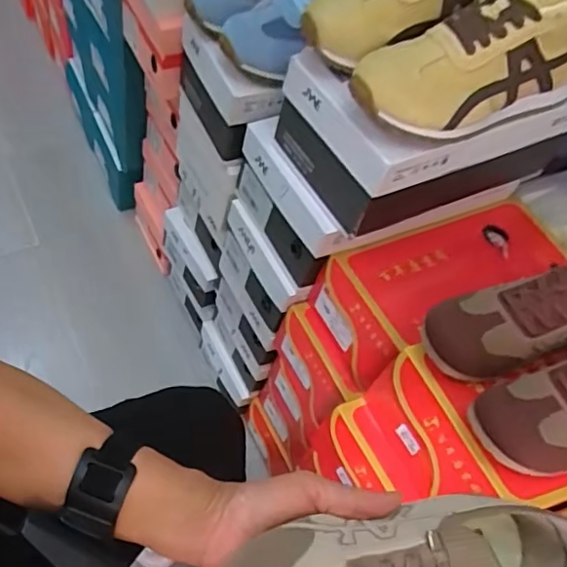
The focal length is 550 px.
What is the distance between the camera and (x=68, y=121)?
4.761 ft

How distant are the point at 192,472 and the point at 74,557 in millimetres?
93

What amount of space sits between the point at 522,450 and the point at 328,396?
270 mm

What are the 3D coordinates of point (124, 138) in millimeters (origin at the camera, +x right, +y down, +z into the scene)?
(-360, -301, 1253)

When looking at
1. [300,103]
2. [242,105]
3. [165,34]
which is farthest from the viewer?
[165,34]

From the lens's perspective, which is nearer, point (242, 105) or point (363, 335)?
point (363, 335)

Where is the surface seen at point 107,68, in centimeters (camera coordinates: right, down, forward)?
(-37.2, -41.9, 119.0)

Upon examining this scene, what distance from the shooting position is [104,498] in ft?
0.988

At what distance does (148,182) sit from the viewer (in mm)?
1216

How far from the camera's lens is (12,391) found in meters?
0.310

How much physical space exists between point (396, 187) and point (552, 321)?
0.191m

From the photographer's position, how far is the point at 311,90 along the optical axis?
2.166 ft

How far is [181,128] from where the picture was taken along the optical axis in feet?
3.109

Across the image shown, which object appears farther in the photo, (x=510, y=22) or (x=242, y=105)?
(x=242, y=105)

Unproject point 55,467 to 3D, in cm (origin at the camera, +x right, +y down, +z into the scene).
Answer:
(-14.3, 11.5, 31.0)

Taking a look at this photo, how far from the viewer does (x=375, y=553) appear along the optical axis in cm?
30.2

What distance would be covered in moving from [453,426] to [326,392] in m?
0.207

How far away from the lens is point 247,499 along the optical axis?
1.083 ft

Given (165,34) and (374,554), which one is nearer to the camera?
(374,554)

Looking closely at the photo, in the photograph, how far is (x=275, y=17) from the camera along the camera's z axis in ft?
2.470

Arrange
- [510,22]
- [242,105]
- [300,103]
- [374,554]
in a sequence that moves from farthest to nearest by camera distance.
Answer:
[242,105] > [300,103] > [510,22] > [374,554]

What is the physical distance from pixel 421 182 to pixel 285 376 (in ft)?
1.139

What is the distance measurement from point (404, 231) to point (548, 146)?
0.162m
